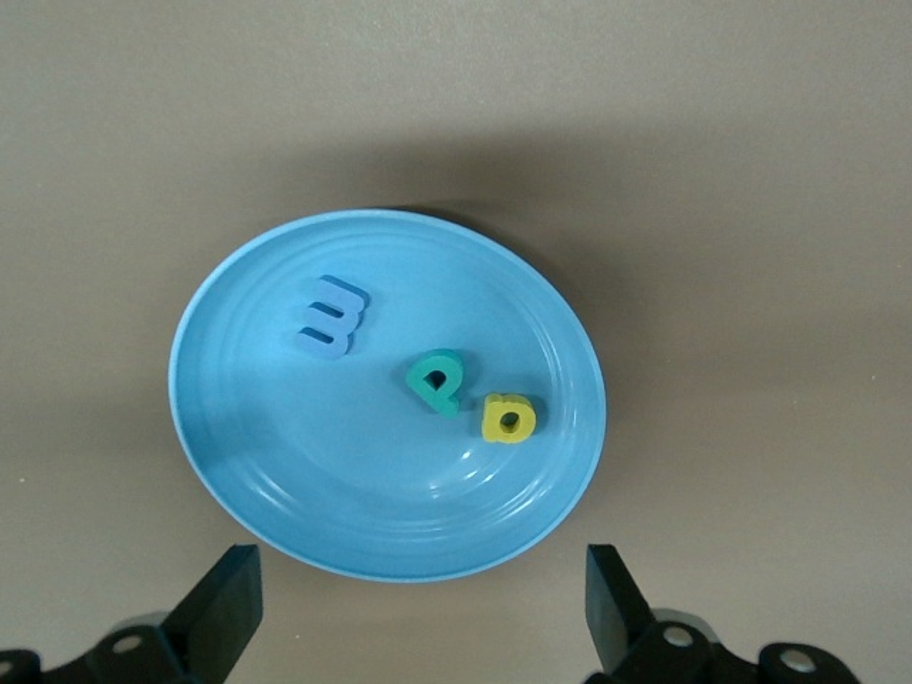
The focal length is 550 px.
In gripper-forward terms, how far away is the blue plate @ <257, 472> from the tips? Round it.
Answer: Approximately 4in
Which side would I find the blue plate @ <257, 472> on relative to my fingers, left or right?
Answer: Left
